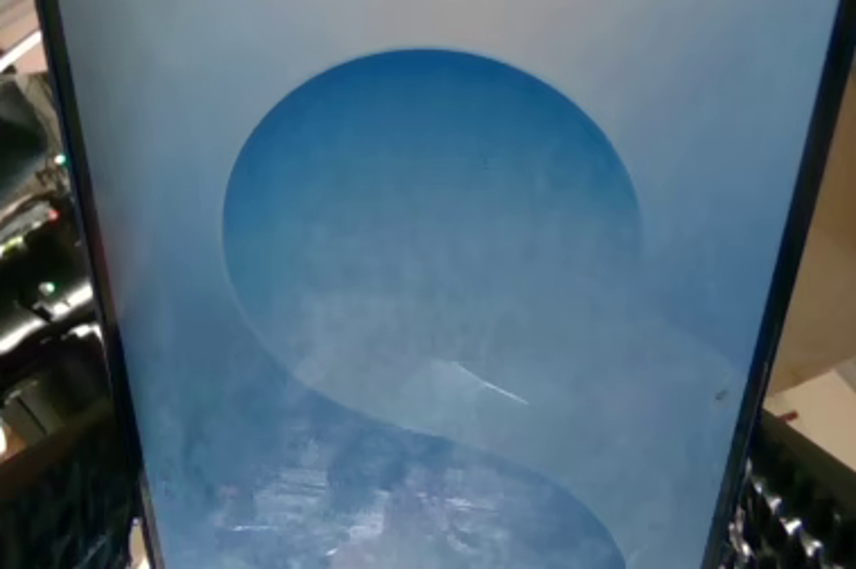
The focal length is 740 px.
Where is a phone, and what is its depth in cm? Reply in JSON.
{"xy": [448, 10], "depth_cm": 6.9}
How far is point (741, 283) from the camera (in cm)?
7.7
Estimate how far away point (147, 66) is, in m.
0.072
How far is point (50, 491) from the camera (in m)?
0.072
